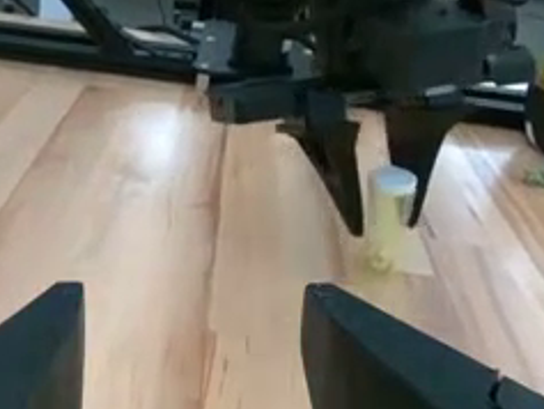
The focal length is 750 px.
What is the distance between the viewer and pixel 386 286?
1.517 ft

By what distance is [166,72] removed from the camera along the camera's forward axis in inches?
29.16

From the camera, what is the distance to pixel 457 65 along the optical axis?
15.20 inches

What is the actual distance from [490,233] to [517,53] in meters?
0.151

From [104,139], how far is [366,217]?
9.20 inches

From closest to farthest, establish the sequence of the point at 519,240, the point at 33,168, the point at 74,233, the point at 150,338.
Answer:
1. the point at 150,338
2. the point at 74,233
3. the point at 33,168
4. the point at 519,240

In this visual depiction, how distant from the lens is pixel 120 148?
0.575 meters

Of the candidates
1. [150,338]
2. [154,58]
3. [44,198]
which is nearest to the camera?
[150,338]

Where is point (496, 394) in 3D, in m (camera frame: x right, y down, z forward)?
(0.021, 0.018, 0.076)

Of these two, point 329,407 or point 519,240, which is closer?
point 329,407

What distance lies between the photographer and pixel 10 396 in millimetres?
67

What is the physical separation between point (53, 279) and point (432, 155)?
0.230 metres

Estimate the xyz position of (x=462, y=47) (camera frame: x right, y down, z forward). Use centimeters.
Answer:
(9.0, -7.7, 38.3)

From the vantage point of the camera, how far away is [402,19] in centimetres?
38.5

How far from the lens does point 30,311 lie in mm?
89

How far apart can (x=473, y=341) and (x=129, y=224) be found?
21.0cm

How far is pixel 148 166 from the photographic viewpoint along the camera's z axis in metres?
0.553

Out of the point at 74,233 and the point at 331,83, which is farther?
the point at 74,233

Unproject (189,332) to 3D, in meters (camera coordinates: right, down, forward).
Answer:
(-0.044, 0.065, 0.383)

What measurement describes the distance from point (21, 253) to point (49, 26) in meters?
0.431

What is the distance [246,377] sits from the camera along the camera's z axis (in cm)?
35.9

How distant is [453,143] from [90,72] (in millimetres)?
355

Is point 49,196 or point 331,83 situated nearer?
point 331,83
